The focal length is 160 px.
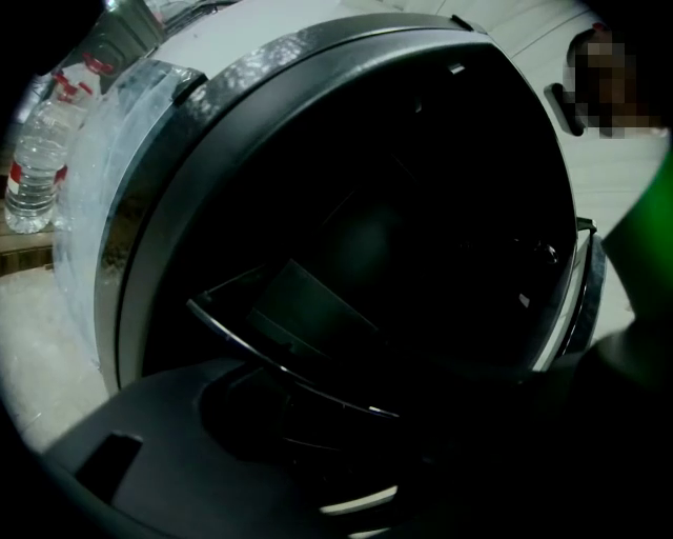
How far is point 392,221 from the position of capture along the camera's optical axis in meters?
0.35

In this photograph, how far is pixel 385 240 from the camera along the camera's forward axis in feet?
1.18

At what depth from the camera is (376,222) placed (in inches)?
13.72

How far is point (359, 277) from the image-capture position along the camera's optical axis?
1.201 feet

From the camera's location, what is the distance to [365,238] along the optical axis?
13.80 inches

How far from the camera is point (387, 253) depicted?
0.36 meters

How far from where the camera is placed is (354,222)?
0.34 m

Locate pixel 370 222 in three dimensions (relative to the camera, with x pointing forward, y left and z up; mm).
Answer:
(346, -75, 100)

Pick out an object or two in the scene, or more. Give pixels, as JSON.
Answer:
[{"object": "glass shelf", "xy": [285, 316]}]

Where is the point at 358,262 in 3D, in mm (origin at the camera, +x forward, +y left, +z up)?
(358, -47, 10)

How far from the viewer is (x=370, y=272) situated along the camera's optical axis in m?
0.37
